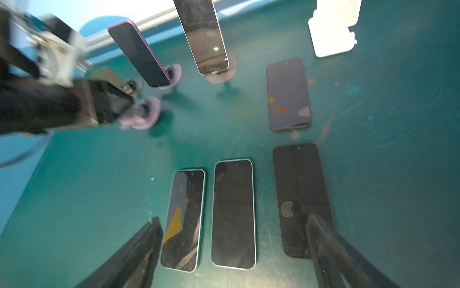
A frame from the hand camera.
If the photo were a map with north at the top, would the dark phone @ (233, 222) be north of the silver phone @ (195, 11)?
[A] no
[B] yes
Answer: A
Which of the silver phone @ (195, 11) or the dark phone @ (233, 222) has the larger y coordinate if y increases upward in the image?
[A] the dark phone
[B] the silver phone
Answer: B
